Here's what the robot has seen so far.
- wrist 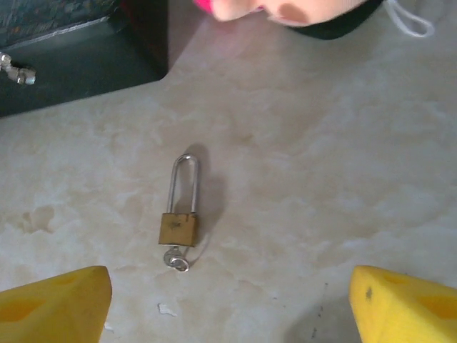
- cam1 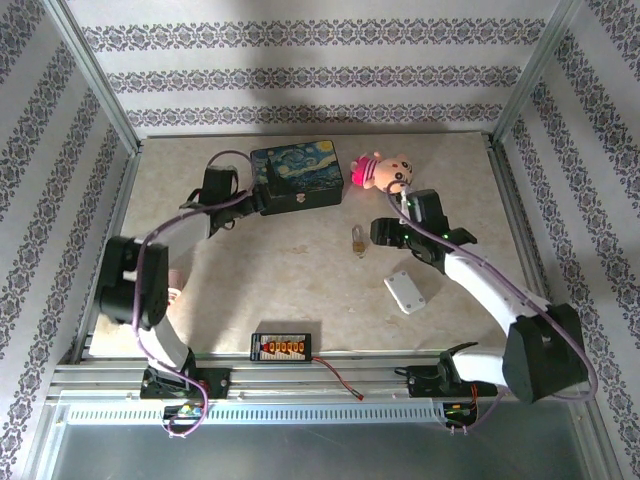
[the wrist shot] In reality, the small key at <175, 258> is 1.5 centimeters wide.
